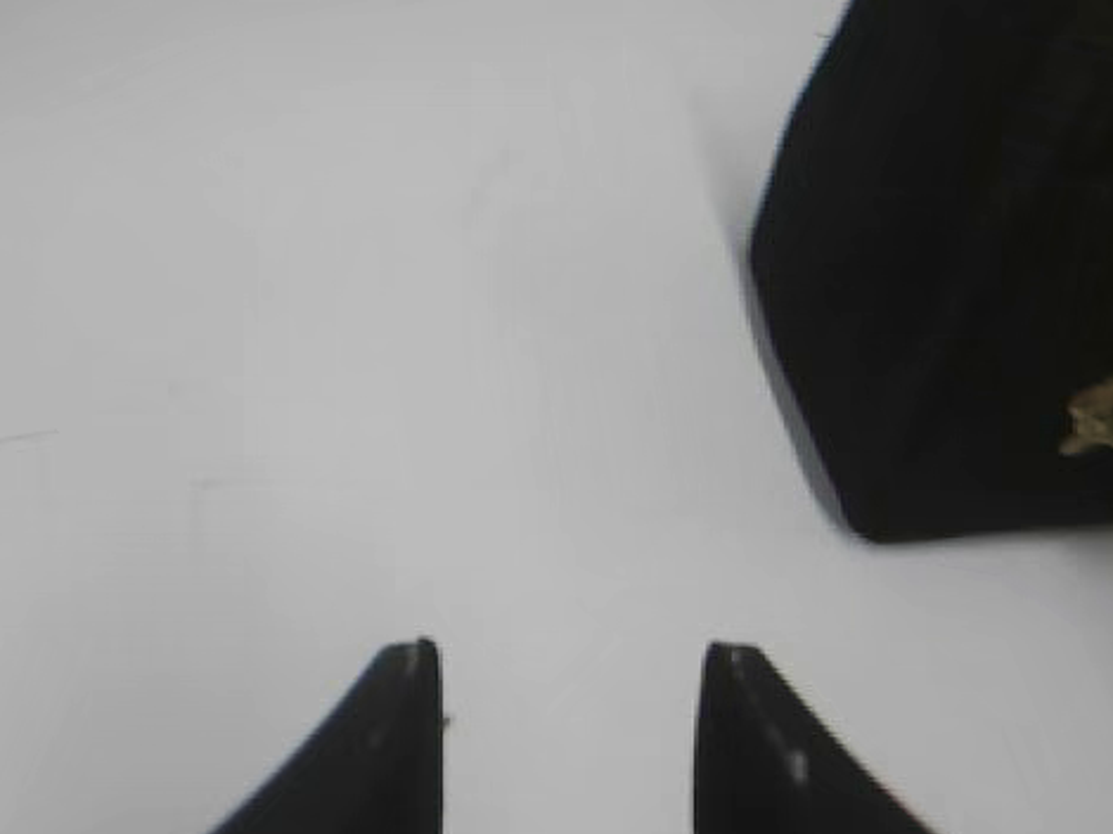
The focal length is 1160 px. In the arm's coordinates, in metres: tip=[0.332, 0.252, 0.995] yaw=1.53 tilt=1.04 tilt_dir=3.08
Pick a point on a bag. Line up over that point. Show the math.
Bag: at (976, 242)
Where the gripper would land: below the image
Error right in the image ≈ 0.123 m
Error up in the image ≈ 0.203 m
Image right, in the arm's axes = (cos(yaw), sin(yaw)) = (cos(1.53), sin(1.53)) = (0.041, 0.999)
Image up, in the arm's axes = (-sin(yaw), cos(yaw)) = (-0.999, 0.041)
Move = error right × image right + error up × image up = 0.123 × (0.041, 0.999) + 0.203 × (-0.999, 0.041) = (-0.198, 0.131) m
New position = tip + move = (0.332, 0.252) + (-0.198, 0.131) = (0.134, 0.383) m
Length of the move = √((-0.198)² + 0.131²) = 0.237 m
Lined up already (within 0.02 m)? 0.237 ≥ 0.02, so no
